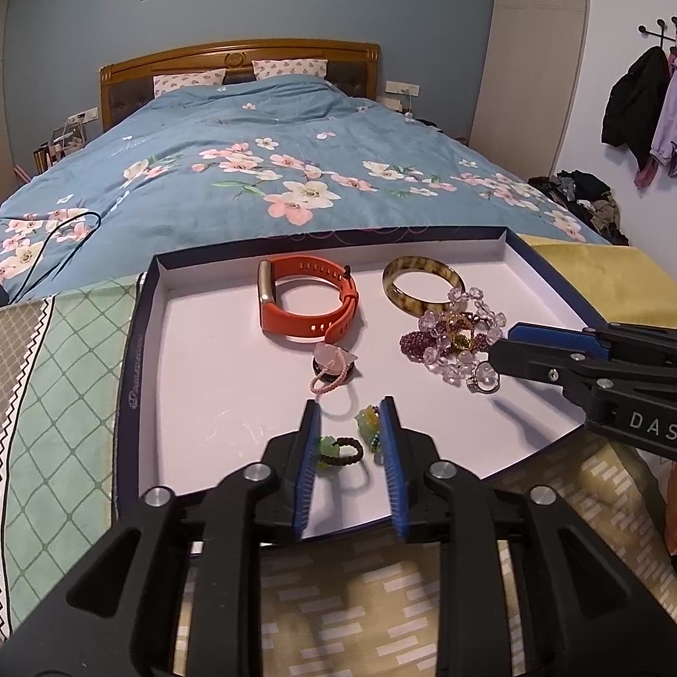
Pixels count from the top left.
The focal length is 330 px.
In a right-to-left scan of the image, is the white tray near <211, 386> met before or after the midpoint?
after
In a list sorted by increasing x-coordinate, would an object exactly at the image centre come before or after the white tray near <211, 386>?
after
